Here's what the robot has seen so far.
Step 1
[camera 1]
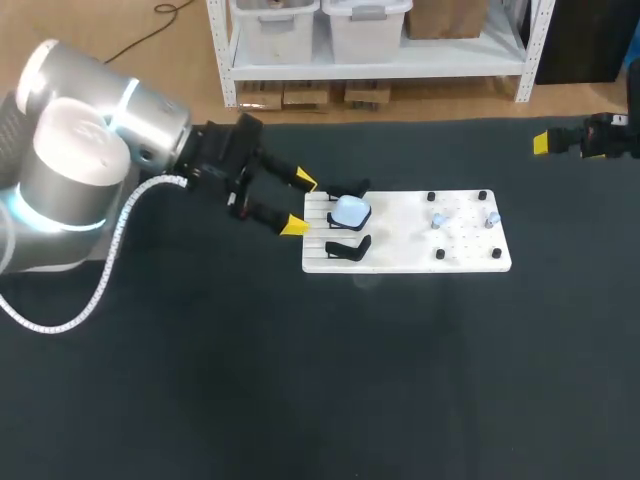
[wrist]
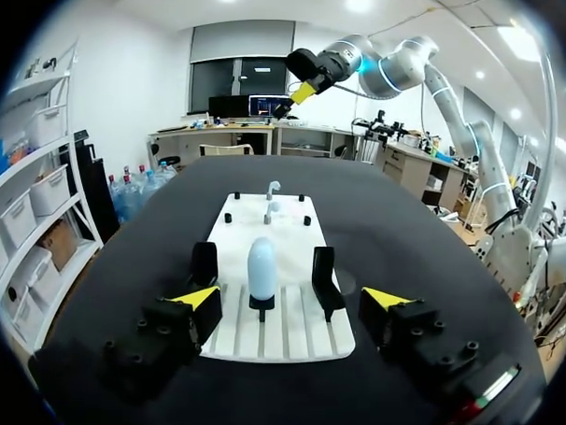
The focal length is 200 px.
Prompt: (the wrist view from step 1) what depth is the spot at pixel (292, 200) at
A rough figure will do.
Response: About 0.4 meters from the camera.

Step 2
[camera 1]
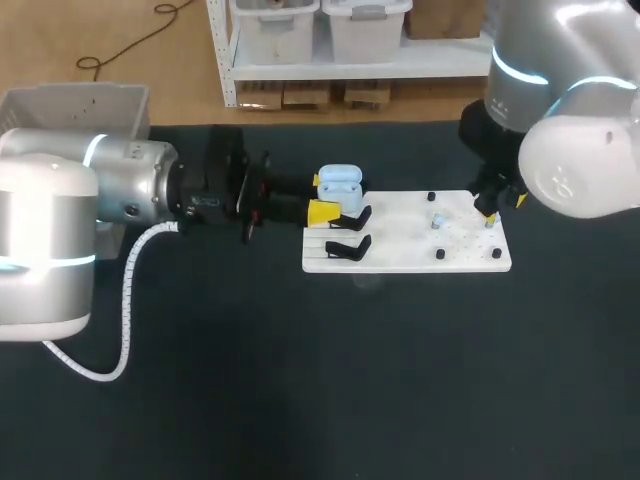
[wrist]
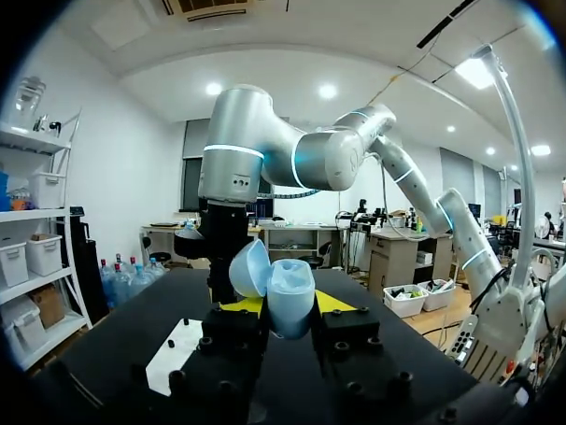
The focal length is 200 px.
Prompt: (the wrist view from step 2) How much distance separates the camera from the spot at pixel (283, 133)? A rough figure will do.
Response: Maybe 0.3 meters.

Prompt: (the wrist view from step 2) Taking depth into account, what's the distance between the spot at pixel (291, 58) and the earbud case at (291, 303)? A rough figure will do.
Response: It comes to 2.1 meters.

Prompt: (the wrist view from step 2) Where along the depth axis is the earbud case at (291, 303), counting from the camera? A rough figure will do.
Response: 0.1 meters or so.

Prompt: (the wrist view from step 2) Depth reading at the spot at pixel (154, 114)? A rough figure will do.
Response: It's 2.3 meters away.

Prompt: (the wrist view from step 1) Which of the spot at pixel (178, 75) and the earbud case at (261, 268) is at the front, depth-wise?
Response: The earbud case at (261, 268) sits closer.

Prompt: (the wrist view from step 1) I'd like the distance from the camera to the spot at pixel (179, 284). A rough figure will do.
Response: Around 0.2 meters.

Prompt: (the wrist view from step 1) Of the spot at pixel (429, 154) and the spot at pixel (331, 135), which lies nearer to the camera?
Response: That's the spot at pixel (429, 154).

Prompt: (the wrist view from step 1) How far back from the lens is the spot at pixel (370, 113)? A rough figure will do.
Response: About 2.6 meters from the camera.

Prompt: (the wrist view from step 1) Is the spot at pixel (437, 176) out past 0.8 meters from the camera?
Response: yep

